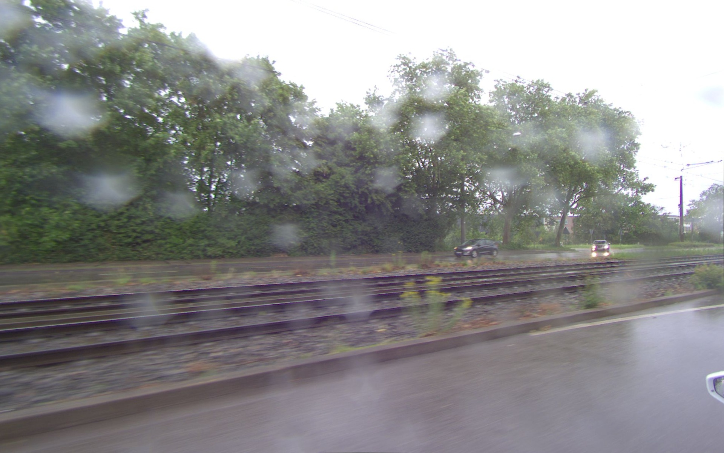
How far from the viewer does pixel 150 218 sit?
22.6 meters

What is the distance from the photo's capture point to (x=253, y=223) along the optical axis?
25474 mm

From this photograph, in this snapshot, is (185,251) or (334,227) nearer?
(185,251)

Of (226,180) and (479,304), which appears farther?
(226,180)

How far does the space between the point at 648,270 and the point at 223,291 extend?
53.0 ft

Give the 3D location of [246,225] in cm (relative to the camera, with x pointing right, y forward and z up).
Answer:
(-804, 2517, 22)

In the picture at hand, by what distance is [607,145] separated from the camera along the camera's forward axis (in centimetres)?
4415

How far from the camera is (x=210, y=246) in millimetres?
23652

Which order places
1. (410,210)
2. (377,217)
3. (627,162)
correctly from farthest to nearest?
(627,162)
(410,210)
(377,217)

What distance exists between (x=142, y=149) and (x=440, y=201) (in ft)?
89.8

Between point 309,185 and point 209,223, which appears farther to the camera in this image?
point 309,185

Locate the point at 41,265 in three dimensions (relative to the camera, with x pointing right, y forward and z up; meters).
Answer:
(-14.95, 17.16, -1.59)

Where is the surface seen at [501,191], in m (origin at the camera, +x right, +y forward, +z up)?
(16.74, 45.55, 4.38)

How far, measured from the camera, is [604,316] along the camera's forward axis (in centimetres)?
647

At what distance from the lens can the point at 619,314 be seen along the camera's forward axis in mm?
6701

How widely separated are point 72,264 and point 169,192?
6.74 m

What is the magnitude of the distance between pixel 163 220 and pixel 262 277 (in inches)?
585

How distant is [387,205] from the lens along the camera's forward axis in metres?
30.1

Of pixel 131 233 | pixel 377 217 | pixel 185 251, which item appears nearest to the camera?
pixel 131 233

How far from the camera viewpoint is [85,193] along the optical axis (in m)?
21.2

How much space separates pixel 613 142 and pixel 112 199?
48.7 m

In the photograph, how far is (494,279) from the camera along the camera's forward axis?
10.7 m

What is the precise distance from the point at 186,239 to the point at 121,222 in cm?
353
